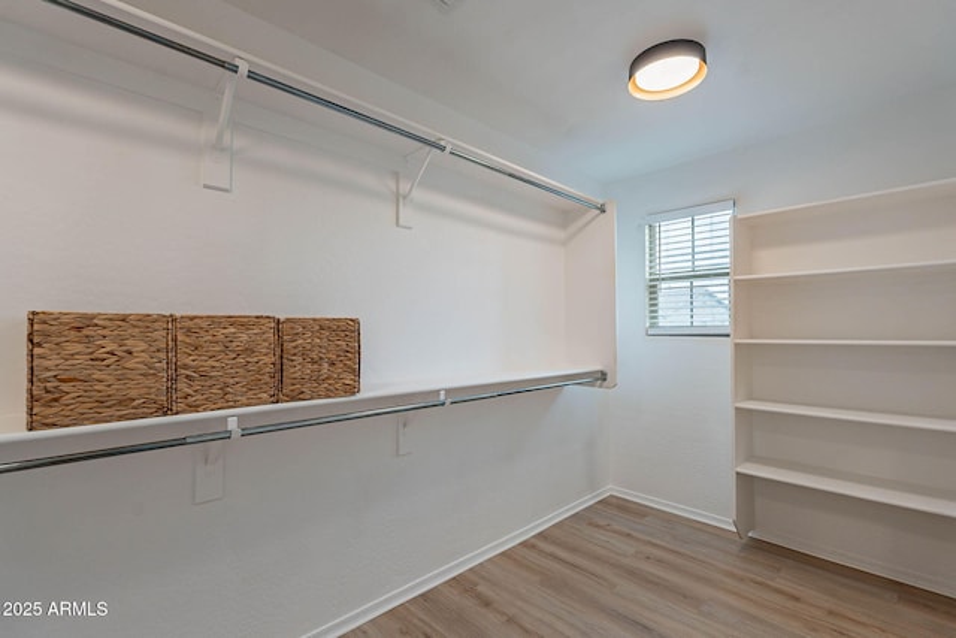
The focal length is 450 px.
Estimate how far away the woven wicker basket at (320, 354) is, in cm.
156.2
